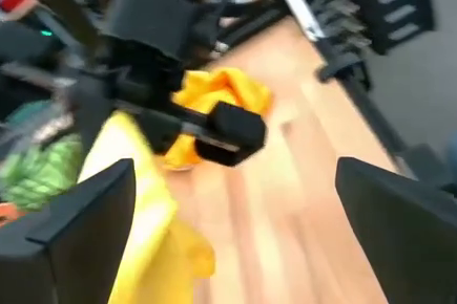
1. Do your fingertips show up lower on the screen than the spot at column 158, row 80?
yes
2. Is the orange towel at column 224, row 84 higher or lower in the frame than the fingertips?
higher
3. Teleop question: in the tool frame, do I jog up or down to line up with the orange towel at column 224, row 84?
down
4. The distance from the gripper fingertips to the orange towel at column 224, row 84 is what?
about 43.2cm
